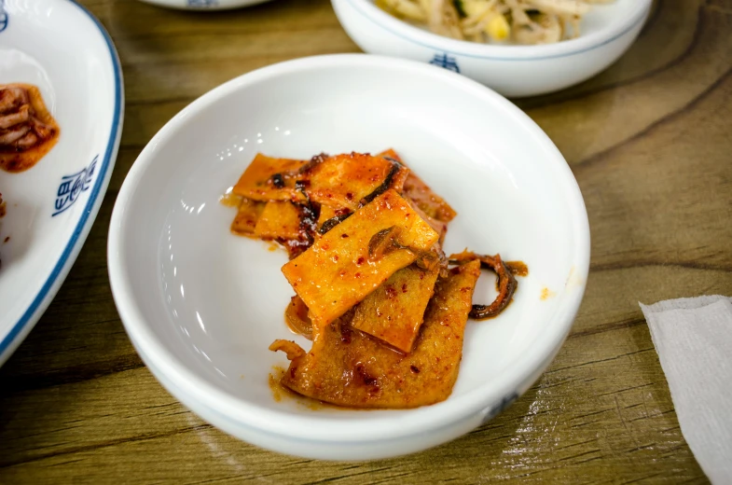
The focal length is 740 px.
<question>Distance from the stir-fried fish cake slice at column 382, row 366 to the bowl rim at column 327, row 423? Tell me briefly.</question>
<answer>Straight line: 1.1in.</answer>
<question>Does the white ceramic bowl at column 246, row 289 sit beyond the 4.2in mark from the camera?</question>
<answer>yes</answer>
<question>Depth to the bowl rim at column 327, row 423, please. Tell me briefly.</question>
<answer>6.2in or so.</answer>
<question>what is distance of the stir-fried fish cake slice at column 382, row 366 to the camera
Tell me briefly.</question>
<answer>Looks like 7.1in.</answer>
